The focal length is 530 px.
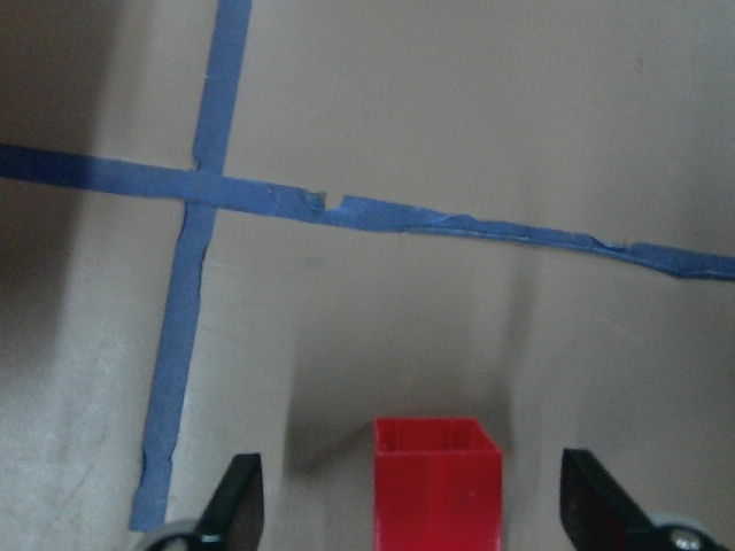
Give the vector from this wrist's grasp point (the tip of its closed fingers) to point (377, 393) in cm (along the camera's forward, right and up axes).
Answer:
(0.2, -1.0, 2.2)

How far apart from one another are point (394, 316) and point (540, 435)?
57mm

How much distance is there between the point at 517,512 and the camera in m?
0.161

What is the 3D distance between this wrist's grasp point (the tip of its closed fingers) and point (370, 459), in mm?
12

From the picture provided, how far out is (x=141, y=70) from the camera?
0.534ft

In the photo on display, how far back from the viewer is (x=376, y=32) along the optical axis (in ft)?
0.538

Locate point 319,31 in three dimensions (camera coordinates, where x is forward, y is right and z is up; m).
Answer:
(0.164, -0.015, 0.075)

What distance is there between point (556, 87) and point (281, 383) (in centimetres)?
12.4

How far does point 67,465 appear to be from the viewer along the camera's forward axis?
6.29 inches

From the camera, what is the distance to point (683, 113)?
165 mm

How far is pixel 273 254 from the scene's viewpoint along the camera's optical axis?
0.162 metres

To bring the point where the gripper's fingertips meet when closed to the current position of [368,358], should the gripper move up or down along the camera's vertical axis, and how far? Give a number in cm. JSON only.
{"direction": "up", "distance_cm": 3.2}

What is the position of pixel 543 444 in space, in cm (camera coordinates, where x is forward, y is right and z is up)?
(16.2, 5.3, -5.1)

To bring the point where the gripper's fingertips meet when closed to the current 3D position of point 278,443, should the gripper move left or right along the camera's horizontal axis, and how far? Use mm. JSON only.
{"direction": "left", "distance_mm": 39}

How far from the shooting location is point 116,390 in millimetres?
161

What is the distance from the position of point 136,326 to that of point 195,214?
38 millimetres

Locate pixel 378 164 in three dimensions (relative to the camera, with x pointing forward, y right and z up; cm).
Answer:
(16.3, 0.3, 3.4)

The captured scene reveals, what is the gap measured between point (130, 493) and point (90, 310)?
0.056 m

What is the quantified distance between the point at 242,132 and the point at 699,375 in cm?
15.8

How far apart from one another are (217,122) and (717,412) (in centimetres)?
17.7

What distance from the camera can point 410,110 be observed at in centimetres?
16.4

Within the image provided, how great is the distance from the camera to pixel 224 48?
0.163 m
